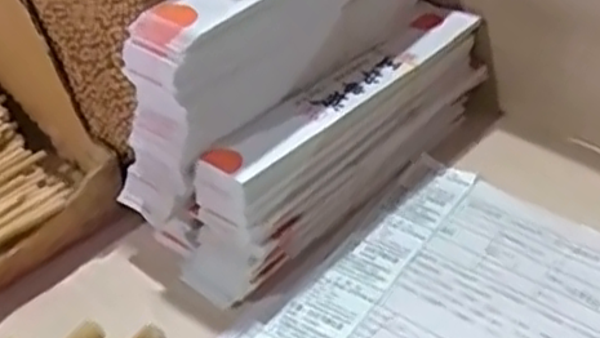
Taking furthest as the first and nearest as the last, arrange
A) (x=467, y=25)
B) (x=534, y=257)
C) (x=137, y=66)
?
(x=467, y=25) → (x=534, y=257) → (x=137, y=66)

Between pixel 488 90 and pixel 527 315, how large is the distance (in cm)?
23.8

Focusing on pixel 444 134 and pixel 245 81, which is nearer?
pixel 245 81

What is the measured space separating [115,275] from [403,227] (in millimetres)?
205

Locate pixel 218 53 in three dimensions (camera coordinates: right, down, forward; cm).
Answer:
(-5.1, -7.2, 53.0)

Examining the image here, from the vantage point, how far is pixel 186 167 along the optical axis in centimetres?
54.7

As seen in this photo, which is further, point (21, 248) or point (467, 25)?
point (467, 25)

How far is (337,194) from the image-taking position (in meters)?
0.608

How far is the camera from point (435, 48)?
659mm

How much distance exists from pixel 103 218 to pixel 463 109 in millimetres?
311

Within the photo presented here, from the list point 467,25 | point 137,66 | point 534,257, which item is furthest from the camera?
point 467,25

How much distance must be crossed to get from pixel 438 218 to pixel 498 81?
0.154m

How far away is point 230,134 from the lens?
570 mm

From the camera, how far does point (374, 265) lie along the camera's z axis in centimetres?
58.7

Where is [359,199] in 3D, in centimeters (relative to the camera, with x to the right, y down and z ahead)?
(4.4, 2.2, 62.9)

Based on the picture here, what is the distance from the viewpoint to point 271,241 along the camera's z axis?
1.835 ft

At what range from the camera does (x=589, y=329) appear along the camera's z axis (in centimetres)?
53.0

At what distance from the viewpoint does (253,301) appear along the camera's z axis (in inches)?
21.98

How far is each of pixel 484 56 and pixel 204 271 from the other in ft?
1.009

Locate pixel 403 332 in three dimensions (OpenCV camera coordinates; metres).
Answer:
(0.066, 0.104, 0.543)

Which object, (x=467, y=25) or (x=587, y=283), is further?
(x=467, y=25)

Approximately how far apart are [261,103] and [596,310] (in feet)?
0.855

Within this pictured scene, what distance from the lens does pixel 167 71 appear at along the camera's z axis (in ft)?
1.678
